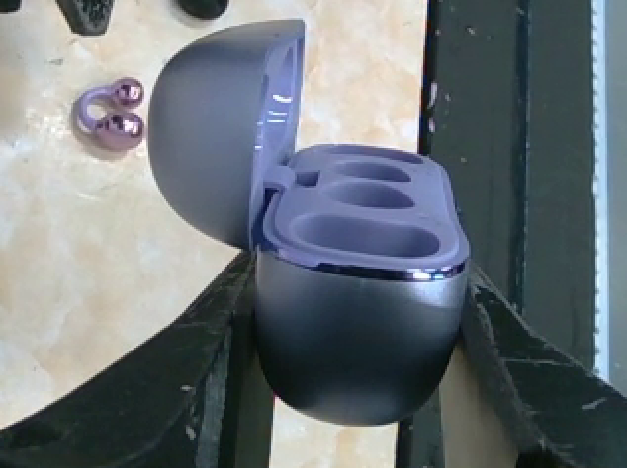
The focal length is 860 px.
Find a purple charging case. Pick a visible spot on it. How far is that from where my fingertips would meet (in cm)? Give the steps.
Where the fingertips would meet: pixel (354, 281), depth ≈ 14.9 cm
Purple charging case: pixel (337, 210), depth ≈ 11.1 cm
Forward = object depth - fingertip depth = 11.1 - 14.9 = -3.8 cm
Right of the fingertips ≈ -0.2 cm
Down from the fingertips ≈ -1.4 cm
Distance = sqrt(forward^2 + right^2 + down^2) = sqrt((-3.8)^2 + (-0.2)^2 + (-1.4)^2) = 4.1 cm
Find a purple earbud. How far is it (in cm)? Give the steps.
Position in the image: (115, 129)
Edges: (107, 86), (110, 149)
Size in pixels = sqrt((110 - 107)^2 + (149 - 86)^2) = 63 px
Real size ≈ 2.6 cm
Depth = focal length * real size / size in pixels = 860 * 2.6 / 63 = 35.5 cm
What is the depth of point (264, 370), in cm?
10.0
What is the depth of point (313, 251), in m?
0.10
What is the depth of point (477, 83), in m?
0.46
